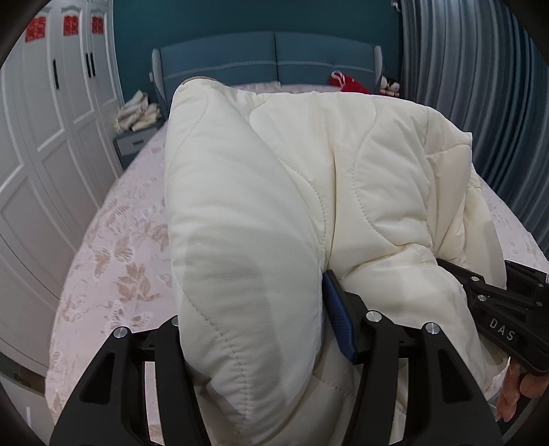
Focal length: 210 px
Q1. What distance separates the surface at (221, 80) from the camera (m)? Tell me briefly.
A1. The depth of the surface at (221, 80) is 1.271 m.

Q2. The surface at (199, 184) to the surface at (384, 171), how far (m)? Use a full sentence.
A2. The Euclidean distance from the surface at (199, 184) to the surface at (384, 171) measures 0.095 m.

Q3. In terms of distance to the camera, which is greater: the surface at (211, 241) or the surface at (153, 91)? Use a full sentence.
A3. Of the surface at (211, 241) and the surface at (153, 91), the camera is farther from the surface at (153, 91).

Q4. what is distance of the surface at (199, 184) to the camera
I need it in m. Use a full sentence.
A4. Relative to the camera, the surface at (199, 184) sits at a depth of 0.082 m.

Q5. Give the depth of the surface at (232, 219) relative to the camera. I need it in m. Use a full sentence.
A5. From the viewpoint of this photo, the surface at (232, 219) is 0.072 m away.

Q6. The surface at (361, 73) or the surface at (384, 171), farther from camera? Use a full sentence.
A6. Of the surface at (361, 73) and the surface at (384, 171), the camera is farther from the surface at (361, 73).

